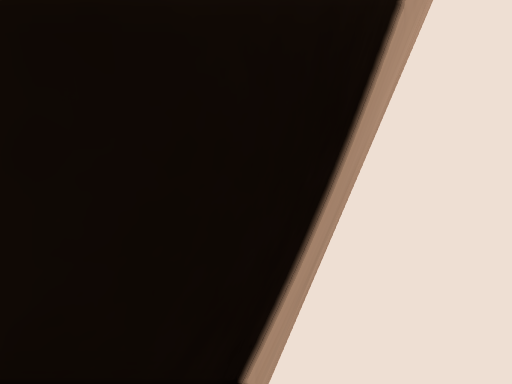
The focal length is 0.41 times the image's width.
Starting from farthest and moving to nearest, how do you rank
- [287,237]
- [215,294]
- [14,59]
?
[287,237], [215,294], [14,59]

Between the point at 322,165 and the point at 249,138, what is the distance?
392 mm

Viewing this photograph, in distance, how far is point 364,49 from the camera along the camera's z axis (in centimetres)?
44.1

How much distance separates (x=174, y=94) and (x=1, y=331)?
0.104m

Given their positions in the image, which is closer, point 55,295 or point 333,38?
point 55,295

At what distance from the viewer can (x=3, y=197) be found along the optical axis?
0.061 m

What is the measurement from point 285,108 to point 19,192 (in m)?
0.190

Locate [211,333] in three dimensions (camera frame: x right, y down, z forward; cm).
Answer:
(-5.4, 17.0, 26.6)

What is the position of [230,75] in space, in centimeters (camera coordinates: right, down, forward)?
(-1.4, -6.5, 12.4)

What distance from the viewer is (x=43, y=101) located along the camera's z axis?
0.061 metres

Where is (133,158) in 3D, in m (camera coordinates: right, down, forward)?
(-0.050, -0.014, 0.091)

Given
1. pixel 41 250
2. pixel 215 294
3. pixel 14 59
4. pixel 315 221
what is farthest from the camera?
pixel 315 221

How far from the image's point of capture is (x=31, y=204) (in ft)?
0.220

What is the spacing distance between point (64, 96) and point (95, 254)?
0.202 ft

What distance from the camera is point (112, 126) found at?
0.079 meters

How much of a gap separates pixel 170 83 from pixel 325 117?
321mm

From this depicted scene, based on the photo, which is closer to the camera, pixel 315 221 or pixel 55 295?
pixel 55 295

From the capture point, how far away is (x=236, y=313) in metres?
0.336

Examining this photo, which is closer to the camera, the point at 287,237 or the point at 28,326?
the point at 28,326

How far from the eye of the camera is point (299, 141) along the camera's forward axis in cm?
28.7

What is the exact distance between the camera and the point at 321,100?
12.04 inches

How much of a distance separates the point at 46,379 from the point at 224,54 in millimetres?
168

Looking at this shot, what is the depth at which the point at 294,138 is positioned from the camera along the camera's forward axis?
0.868 ft
